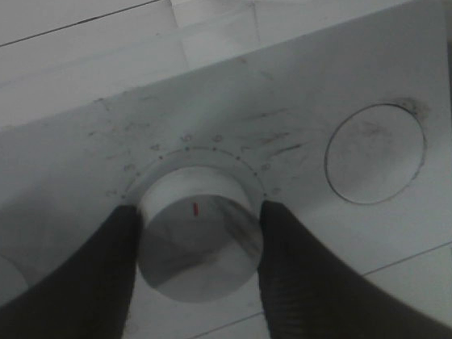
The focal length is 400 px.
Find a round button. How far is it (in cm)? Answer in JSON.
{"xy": [374, 156], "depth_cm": 13.4}
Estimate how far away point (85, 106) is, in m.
0.11
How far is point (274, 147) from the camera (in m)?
0.13
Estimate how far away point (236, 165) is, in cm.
12.5
